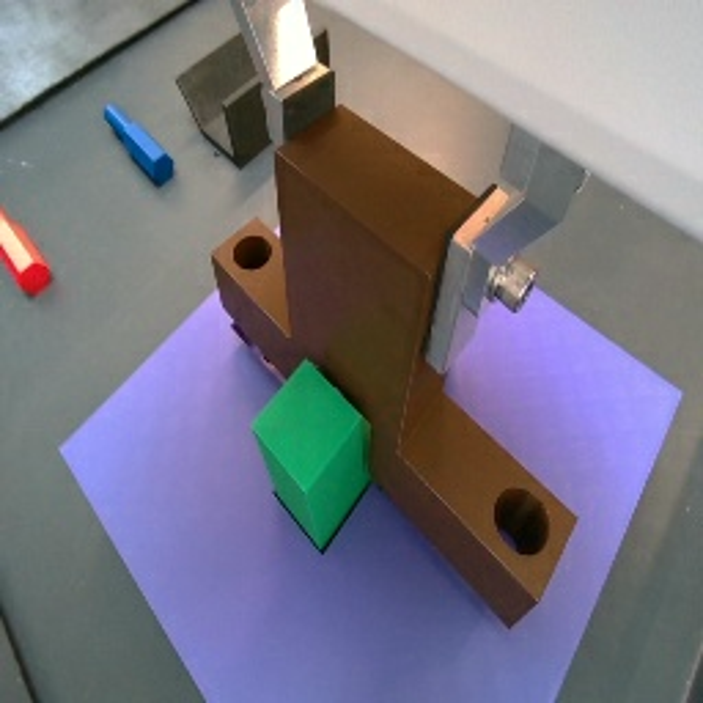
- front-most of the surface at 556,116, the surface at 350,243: The surface at 556,116
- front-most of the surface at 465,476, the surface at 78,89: The surface at 465,476
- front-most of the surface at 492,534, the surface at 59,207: The surface at 492,534
